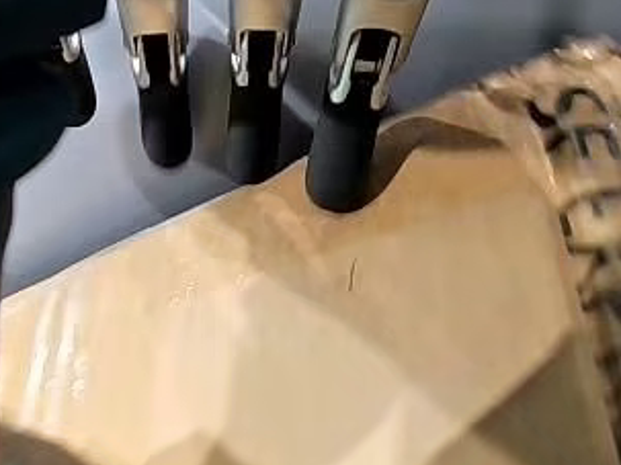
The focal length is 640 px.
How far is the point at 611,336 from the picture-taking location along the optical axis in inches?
5.10

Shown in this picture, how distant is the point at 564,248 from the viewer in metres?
0.139

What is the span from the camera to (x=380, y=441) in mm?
133

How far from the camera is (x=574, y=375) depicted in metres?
0.129

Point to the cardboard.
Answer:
[388,377]

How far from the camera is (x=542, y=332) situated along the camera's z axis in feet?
0.439

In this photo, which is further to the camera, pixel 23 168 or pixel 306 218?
pixel 306 218

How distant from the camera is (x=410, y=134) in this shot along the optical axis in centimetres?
16.2

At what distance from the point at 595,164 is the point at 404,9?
0.054 metres

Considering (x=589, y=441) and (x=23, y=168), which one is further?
(x=589, y=441)

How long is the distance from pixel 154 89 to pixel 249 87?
0.023m

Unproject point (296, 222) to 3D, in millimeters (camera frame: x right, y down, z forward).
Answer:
(-4, -3, 161)

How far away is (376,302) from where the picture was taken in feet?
0.480

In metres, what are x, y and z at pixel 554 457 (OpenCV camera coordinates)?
(0.043, 0.041, 0.124)

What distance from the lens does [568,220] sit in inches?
5.55

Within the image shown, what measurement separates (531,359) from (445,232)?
3.2cm

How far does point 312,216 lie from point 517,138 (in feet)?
0.162
